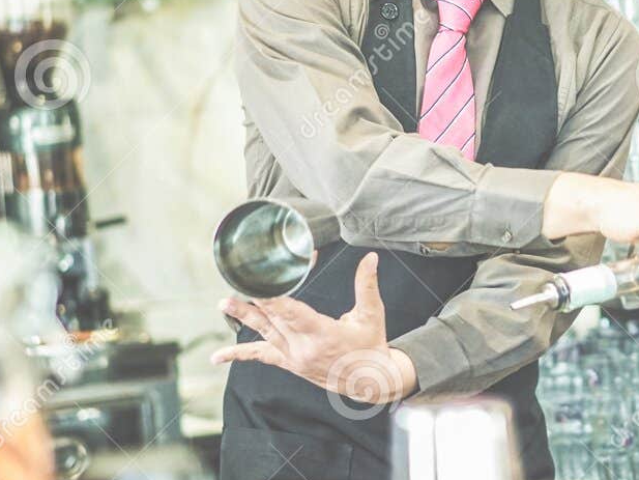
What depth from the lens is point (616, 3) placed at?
301cm

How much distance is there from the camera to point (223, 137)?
407 cm

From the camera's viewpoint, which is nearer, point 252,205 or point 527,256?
point 252,205

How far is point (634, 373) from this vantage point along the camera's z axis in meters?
3.02

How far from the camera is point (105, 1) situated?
12.8 ft

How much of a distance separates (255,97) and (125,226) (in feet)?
6.04

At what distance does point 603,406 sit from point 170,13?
146cm

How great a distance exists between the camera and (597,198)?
168 cm

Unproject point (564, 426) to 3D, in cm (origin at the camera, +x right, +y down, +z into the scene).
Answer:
(42, 32, 305)

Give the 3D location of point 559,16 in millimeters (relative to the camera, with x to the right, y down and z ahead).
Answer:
(322, -302, 2401)

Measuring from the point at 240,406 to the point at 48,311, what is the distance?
1.39m

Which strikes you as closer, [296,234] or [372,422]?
[296,234]

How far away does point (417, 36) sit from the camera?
2376mm

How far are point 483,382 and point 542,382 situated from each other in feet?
2.92

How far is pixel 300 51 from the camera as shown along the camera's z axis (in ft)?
7.04

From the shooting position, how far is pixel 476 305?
2.14m

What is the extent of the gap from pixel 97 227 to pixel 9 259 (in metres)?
2.55

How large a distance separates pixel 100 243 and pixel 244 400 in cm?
164

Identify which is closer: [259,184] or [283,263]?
[283,263]

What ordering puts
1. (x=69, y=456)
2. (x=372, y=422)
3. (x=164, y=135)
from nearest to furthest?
(x=372, y=422)
(x=69, y=456)
(x=164, y=135)

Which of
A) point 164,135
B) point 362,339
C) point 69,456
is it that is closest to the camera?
point 362,339

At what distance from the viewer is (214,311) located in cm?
395

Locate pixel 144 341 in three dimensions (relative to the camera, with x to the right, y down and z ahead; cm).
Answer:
(-35, 20, 366)
